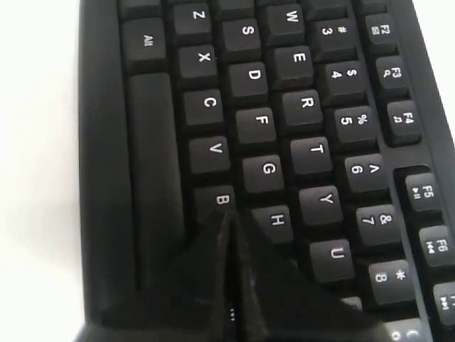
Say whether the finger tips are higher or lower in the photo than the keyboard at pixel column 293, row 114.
Lower.
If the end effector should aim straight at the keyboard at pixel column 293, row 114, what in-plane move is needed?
0.9 inches right; 1.7 inches up.
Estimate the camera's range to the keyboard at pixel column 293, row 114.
5.3 inches.
